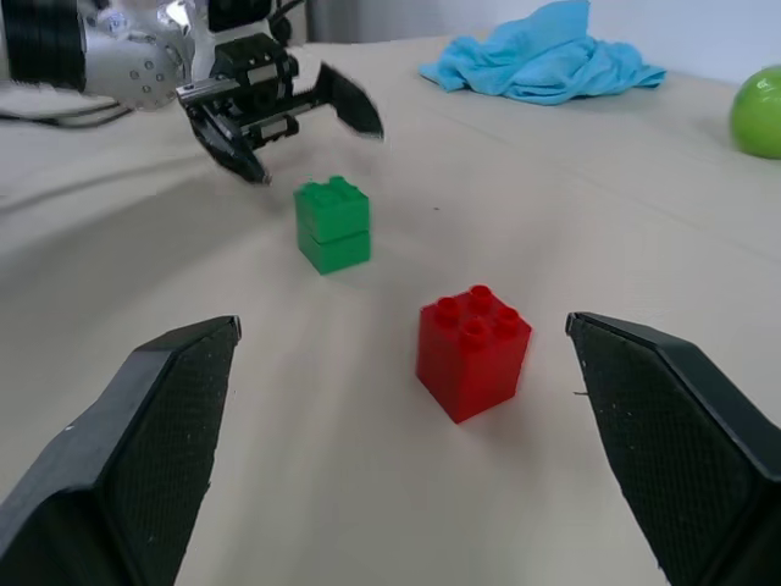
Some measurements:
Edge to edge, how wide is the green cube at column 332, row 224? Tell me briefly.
Approximately 4.2cm.
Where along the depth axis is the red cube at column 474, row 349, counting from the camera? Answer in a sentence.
Its depth is about 16.8cm.
